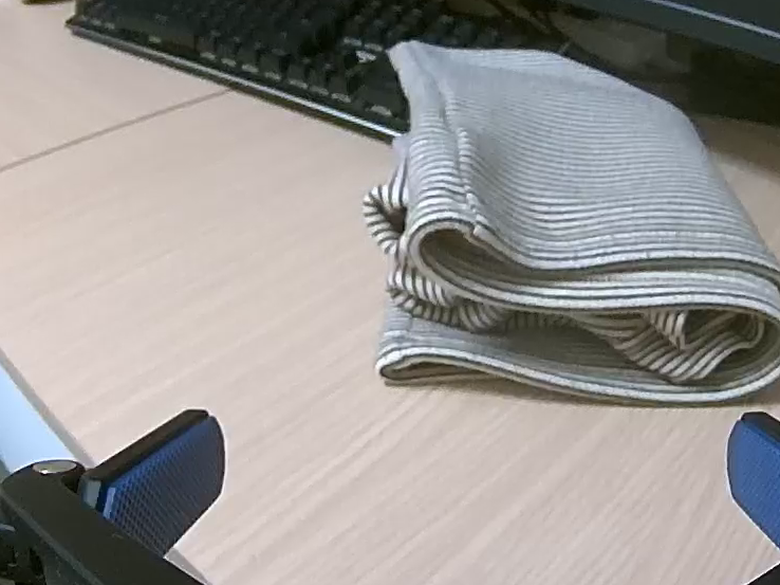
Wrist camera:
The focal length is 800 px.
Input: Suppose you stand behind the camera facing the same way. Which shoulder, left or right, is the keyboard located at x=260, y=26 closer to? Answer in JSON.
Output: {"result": "left"}
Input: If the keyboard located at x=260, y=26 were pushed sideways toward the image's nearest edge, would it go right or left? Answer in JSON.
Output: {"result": "left"}
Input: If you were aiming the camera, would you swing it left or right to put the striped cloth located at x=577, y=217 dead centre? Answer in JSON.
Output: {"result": "right"}
